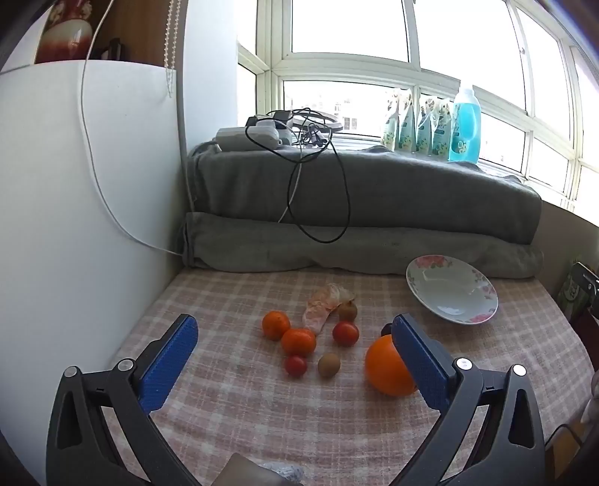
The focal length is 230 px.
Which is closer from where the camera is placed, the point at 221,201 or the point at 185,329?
the point at 185,329

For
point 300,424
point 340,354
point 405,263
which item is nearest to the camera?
point 300,424

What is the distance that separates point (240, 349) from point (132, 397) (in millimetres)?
230

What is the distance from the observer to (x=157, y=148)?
0.316 m

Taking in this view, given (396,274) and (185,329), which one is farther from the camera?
(396,274)

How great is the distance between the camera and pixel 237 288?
14.46 inches

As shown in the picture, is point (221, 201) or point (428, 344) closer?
point (428, 344)

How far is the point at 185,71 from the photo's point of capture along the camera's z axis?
31.3 centimetres

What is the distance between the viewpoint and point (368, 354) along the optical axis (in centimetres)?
21.1

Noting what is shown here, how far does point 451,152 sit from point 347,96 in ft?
1.951

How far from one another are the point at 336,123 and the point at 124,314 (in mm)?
866

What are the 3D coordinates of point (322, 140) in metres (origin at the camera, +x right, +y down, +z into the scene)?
(0.068, -0.280, 0.543)

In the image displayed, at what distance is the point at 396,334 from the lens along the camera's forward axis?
96 mm

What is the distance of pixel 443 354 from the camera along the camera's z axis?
6.6cm

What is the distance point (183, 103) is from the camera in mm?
343

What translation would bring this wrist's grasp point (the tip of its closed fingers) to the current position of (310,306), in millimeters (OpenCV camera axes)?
(21, 44, 175)

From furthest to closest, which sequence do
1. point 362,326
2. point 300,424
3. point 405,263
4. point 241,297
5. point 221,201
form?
point 221,201 > point 405,263 > point 241,297 > point 362,326 > point 300,424

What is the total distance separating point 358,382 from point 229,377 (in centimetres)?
14.5

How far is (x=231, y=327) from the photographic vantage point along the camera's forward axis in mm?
294

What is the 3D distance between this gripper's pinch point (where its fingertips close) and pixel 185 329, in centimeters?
6.3

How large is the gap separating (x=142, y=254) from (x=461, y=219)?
584 millimetres

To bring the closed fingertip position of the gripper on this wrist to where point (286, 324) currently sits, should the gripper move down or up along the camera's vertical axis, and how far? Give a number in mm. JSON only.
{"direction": "down", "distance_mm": 58}

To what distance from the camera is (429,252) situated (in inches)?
15.00

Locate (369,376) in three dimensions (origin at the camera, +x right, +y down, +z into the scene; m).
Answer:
(0.075, 0.129, 0.200)

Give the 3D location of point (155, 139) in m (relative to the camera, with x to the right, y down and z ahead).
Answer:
(-0.238, -0.186, 0.306)

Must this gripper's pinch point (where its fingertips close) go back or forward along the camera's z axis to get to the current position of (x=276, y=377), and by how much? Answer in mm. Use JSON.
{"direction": "forward", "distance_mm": 97}

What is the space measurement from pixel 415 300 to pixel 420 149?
1.946ft
